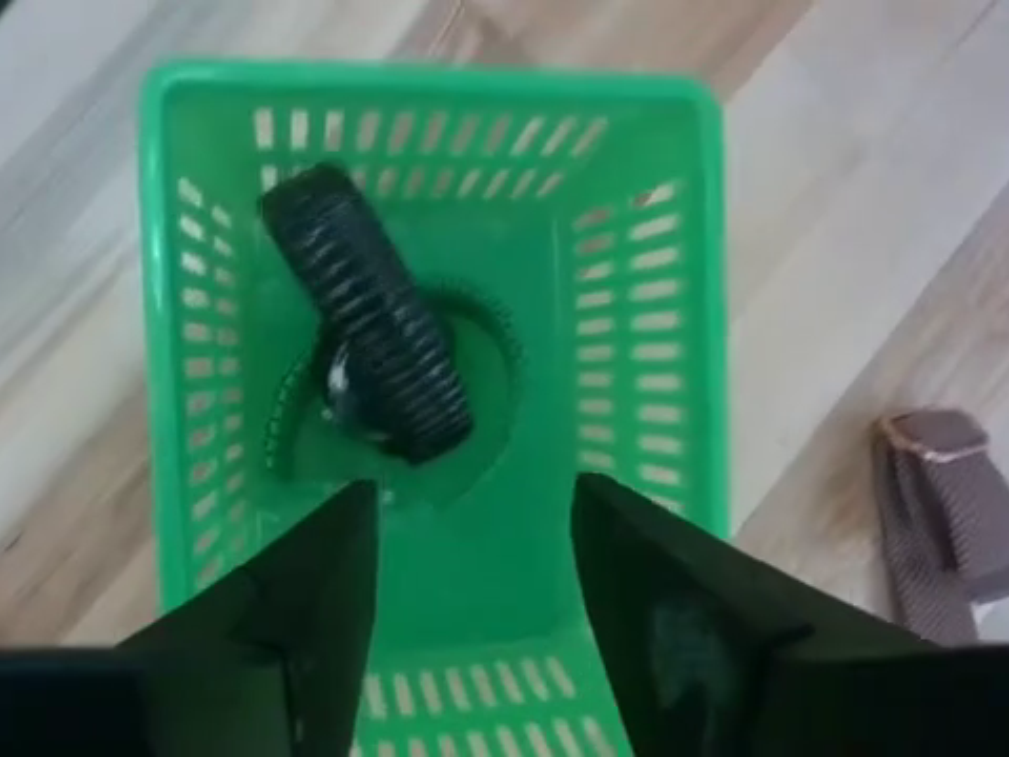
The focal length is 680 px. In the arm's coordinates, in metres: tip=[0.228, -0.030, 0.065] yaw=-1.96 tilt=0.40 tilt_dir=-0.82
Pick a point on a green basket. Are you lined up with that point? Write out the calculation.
Green basket: pixel (534, 175)
Going straight down, the gripper lands at: (426, 470)
Offset right in the image ≈ 0.028 m
Offset up in the image ≈ 0.072 m
Image right, in the arm's axes = (cos(yaw), sin(yaw)) = (cos(-1.96), sin(-1.96)) = (-0.379, -0.925)
Image up, in the arm's axes = (-sin(yaw), cos(yaw)) = (0.925, -0.379)
Move = offset right × image right + offset up × image up = 0.028 × (-0.379, -0.925) + 0.072 × (0.925, -0.379) = (0.056, -0.053) m
New position = tip + move = (0.228, -0.030) + (0.056, -0.053) = (0.284, -0.083) m
Length of the move = √(0.056² + (-0.053)²) = 0.077 m
Lined up (within 0.02 m)? 0.077 ≥ 0.02, so no
